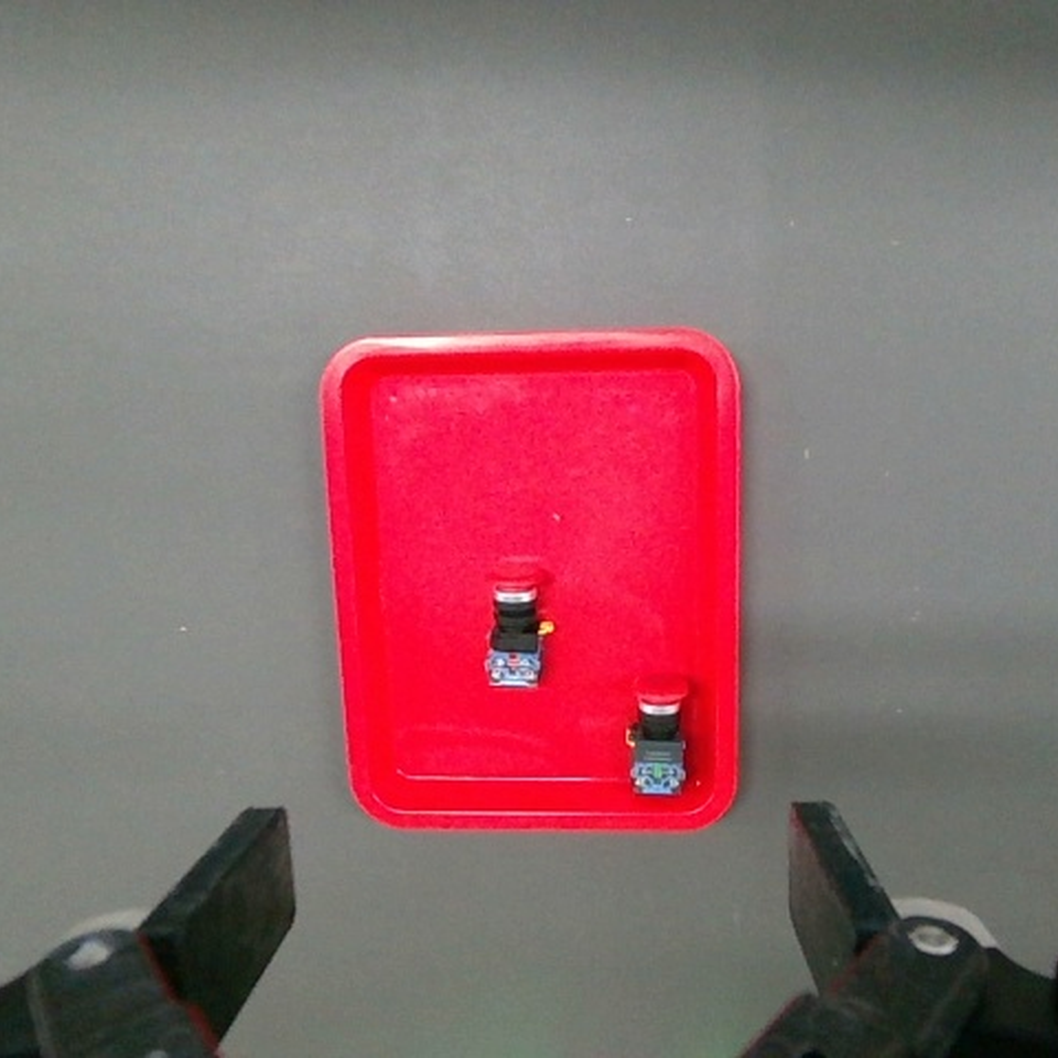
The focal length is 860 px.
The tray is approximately 27 cm in width.
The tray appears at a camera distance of 58 cm.
